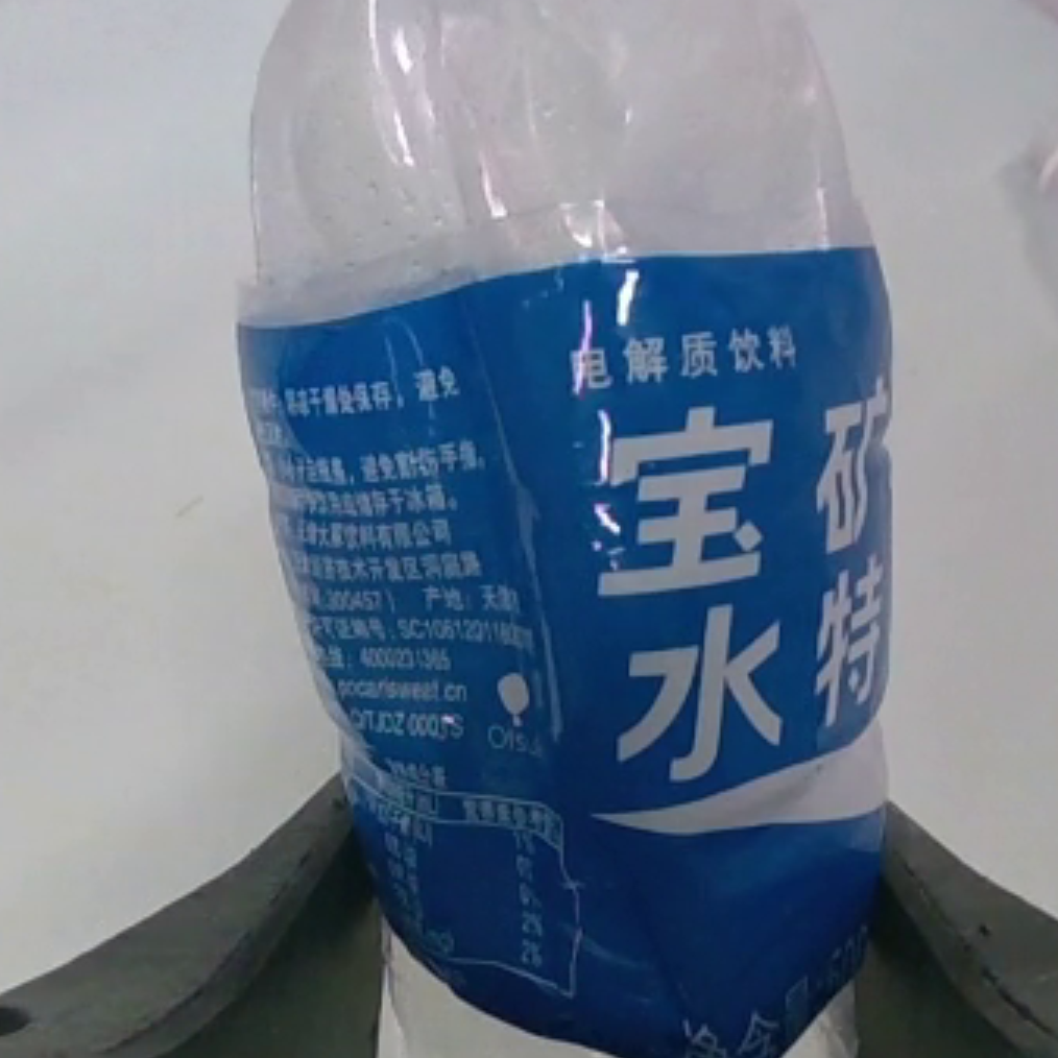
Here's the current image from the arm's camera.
Width of the label located at (580, 496) please.
Answer: 4.9 centimetres
Find the depth of the bottle located at (564, 308).
Answer: 8.3 centimetres
